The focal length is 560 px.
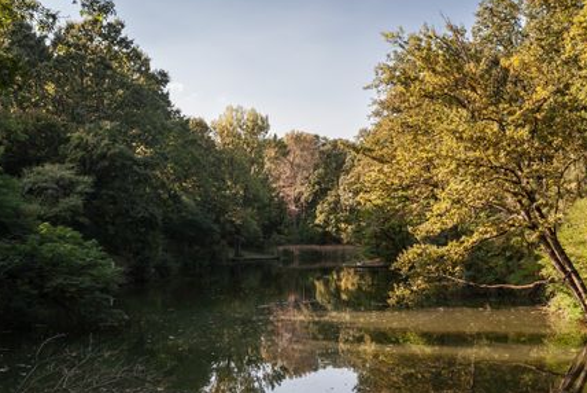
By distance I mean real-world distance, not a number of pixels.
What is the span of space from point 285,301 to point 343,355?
33.5 ft

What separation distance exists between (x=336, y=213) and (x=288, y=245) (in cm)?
2733

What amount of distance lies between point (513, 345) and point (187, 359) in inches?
322

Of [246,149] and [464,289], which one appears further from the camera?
[246,149]

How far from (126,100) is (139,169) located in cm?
849

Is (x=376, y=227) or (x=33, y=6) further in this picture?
(x=376, y=227)

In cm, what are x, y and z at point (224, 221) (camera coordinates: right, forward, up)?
(-614, 4972, -219)

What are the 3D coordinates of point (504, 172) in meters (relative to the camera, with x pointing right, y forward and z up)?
(5.01, 13.19, 0.58)

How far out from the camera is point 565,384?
10790 mm

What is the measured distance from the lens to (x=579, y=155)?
549 inches

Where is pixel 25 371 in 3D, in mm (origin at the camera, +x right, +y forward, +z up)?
(-5383, 11501, -3489)

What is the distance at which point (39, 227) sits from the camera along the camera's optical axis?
16.9 meters

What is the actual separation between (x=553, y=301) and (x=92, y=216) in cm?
2077

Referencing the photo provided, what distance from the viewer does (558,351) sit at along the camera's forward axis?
13588mm

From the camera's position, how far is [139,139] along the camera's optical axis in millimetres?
34030

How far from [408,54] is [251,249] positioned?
150 ft

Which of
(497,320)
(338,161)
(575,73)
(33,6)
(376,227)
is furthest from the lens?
(338,161)

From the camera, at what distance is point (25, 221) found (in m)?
16.8

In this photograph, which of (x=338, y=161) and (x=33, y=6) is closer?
(x=33, y=6)

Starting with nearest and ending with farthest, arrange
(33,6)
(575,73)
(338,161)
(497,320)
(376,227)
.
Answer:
(33,6)
(575,73)
(497,320)
(376,227)
(338,161)

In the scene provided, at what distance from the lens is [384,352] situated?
14.0 m

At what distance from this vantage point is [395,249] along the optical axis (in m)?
35.3

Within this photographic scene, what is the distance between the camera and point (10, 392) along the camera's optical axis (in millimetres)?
10074
